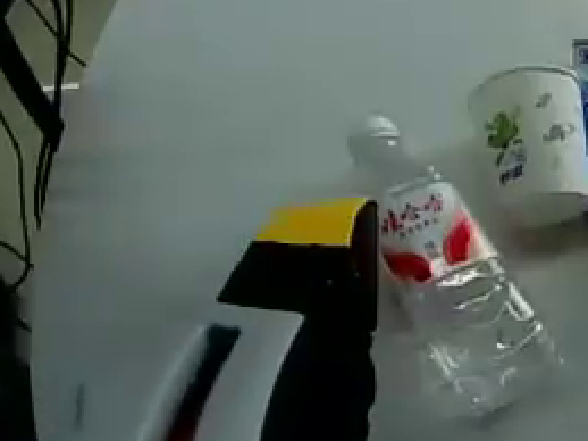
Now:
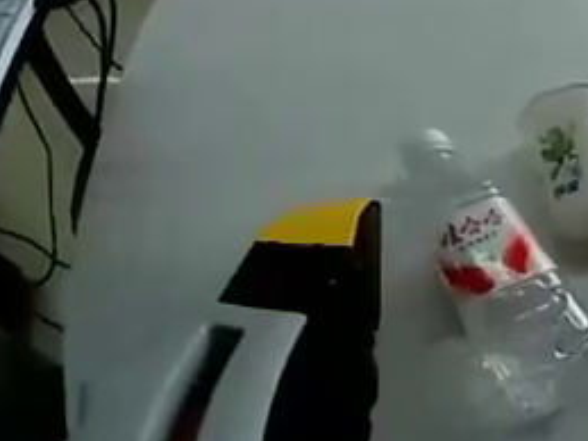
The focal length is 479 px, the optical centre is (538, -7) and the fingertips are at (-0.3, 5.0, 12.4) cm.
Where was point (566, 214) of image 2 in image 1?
[513, 201]
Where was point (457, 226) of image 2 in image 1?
[397, 212]
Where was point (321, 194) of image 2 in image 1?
[292, 190]
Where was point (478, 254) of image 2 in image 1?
[418, 241]
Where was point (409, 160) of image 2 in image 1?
[356, 148]
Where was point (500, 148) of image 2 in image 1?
[450, 137]
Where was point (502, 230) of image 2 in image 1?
[444, 217]
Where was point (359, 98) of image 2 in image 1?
[312, 89]
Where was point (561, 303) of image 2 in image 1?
[503, 292]
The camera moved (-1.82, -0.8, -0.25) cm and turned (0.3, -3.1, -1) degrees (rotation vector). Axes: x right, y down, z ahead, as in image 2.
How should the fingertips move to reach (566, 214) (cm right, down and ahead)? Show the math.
Match in image 1: (513, 201)
Lens distortion: too large to triangulate
Depth by eye ≈ 23.9 cm
Right of the camera ≈ 1.5 cm
Down from the camera ≈ 11.9 cm
Offset = (right, down, depth) - fingertips = (1.5, 11.9, 23.9) - (-0.3, 5.0, 12.4) = (1.8, 6.9, 11.5) cm
Would closing now pinch that exact spot? no
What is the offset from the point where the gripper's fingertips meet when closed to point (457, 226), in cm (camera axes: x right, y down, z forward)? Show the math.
Match in image 1: (397, 212)
Lens distortion: too large to triangulate
Depth by eye ≈ 21.0 cm
Right of the camera ≈ -3.9 cm
Down from the camera ≈ 11.2 cm
Offset = (right, down, depth) - fingertips = (-3.9, 11.2, 21.0) - (-0.3, 5.0, 12.4) = (-3.6, 6.2, 8.6) cm
Would closing now pinch that exact spot? no
